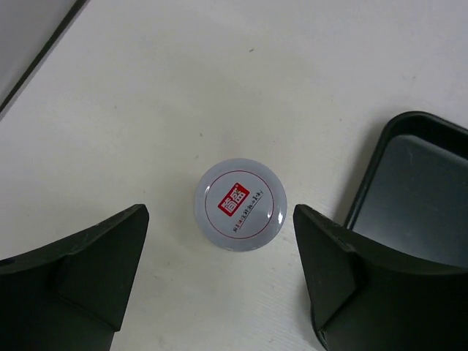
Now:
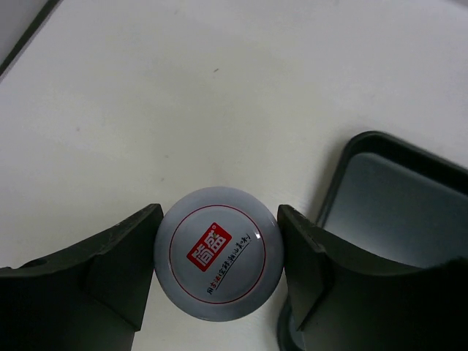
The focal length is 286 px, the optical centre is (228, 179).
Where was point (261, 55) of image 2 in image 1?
[296, 34]
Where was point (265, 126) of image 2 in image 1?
[300, 106]
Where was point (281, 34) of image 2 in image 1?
[318, 12]
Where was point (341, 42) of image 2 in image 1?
[381, 19]
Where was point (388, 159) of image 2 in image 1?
[431, 142]
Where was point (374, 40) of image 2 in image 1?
[418, 17]
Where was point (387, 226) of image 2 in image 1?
[428, 212]
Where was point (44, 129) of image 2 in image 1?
[80, 107]
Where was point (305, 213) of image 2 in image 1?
[340, 196]
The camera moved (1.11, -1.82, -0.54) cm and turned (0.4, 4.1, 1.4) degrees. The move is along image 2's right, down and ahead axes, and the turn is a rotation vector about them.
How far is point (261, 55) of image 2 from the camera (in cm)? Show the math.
In image 1: (296, 34)
Lens distortion: small
With the camera's turn undone = (296, 34) rotated by (-0.4, -4.1, -1.4) degrees = (271, 37)
Disparity in y = 37 − 55 = -18 px
Pixels from centre = 37 − 179 = -142 px
Depth = (focal length × move down − pixels from centre × move ahead) / disparity = (286 × (-1.82) − (-142) × (-0.54)) / (-18) = (-520.52 − 76.68) / (-18) = -597.2 / (-18) = 33.2 cm
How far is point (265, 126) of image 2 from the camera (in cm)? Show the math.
In image 1: (300, 106)
Lens distortion: small
With the camera's turn undone = (300, 106) rotated by (-0.4, -4.1, -1.4) degrees = (277, 108)
Disparity in y = 108 − 126 = -18 px
Pixels from centre = 108 − 179 = -71 px
Depth = (focal length × move down − pixels from centre × move ahead) / disparity = (286 × (-1.82) − (-71) × (-0.54)) / (-18) = (-520.52 − 38.34) / (-18) = -558.86 / (-18) = 31.0 cm
